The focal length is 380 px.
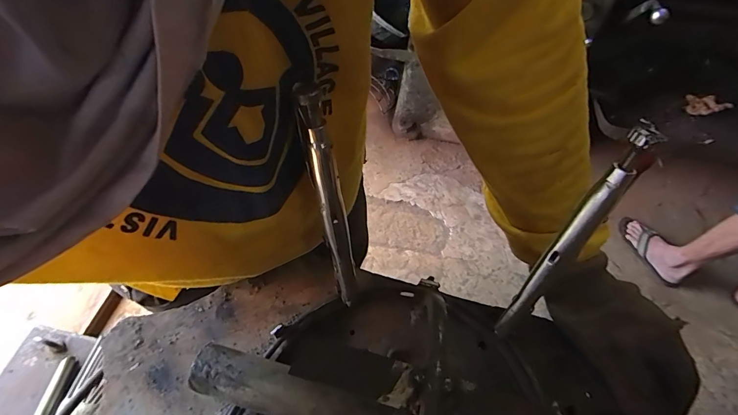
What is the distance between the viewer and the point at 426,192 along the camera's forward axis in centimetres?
145.9

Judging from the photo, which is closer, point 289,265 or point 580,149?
point 580,149

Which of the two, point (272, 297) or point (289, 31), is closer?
point (289, 31)

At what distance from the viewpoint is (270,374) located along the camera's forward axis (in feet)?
0.82

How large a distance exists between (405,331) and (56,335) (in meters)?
0.58

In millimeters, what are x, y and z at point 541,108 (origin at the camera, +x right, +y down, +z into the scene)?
(117, -67, 257)

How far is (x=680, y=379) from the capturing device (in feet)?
0.94

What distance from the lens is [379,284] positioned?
1.100 ft

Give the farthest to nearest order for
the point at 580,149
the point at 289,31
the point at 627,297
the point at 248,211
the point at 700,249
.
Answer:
1. the point at 700,249
2. the point at 627,297
3. the point at 580,149
4. the point at 248,211
5. the point at 289,31

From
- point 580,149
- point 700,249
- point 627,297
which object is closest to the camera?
point 580,149

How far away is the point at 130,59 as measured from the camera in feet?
0.44

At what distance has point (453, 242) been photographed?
1337 mm

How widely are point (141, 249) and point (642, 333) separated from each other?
0.36 metres

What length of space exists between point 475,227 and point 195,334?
119.9 cm

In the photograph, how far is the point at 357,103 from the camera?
0.900 ft

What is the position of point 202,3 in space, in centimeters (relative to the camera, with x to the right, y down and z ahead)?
(-5.6, -6.8, 12.7)

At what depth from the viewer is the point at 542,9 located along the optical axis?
226 mm

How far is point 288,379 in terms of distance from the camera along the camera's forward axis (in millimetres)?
247

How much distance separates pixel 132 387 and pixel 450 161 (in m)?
1.42

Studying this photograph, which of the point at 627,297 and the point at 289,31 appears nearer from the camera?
the point at 289,31

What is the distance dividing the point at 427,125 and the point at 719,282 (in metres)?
1.17

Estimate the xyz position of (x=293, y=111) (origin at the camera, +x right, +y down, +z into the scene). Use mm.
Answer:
(-46, -59, 234)

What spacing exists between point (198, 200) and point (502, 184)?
22.0 centimetres
